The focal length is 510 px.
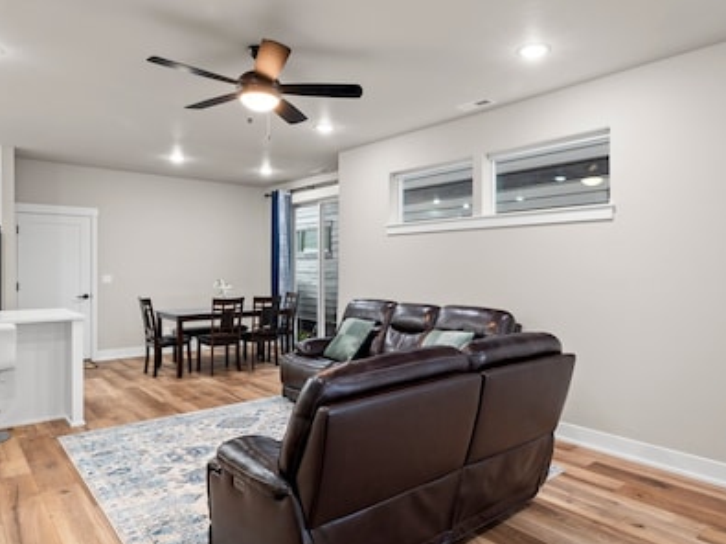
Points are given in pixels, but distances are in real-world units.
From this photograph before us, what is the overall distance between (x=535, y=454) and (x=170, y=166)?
668 cm

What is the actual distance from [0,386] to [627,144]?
17.9 feet

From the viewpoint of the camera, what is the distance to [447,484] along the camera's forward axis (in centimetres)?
230

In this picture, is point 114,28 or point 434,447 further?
point 114,28

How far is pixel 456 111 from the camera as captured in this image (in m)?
4.73

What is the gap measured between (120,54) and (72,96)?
1250mm

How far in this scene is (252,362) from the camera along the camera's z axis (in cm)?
723

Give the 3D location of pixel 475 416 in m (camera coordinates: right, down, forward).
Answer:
(0.52, 0.66, 2.27)

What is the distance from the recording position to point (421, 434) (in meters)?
2.04

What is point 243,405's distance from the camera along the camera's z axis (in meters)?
5.15

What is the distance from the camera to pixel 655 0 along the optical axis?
2.63 metres

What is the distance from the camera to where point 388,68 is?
379cm

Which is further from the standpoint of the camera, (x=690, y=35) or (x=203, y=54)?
(x=203, y=54)

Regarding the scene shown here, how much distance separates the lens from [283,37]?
3332mm

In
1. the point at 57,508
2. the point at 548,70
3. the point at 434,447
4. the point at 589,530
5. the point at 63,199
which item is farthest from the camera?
the point at 63,199

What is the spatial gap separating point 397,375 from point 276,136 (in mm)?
4424

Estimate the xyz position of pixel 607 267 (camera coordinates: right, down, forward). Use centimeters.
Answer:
(186, -3, 368)

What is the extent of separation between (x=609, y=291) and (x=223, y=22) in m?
3.19

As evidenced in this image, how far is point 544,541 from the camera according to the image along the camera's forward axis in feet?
8.20

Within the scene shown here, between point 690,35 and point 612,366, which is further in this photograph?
point 612,366

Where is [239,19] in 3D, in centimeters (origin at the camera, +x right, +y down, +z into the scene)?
(-71, -150, 313)

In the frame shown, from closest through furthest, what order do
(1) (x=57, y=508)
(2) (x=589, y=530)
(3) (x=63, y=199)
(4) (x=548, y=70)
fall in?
(2) (x=589, y=530) < (1) (x=57, y=508) < (4) (x=548, y=70) < (3) (x=63, y=199)

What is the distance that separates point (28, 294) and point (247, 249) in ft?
10.4
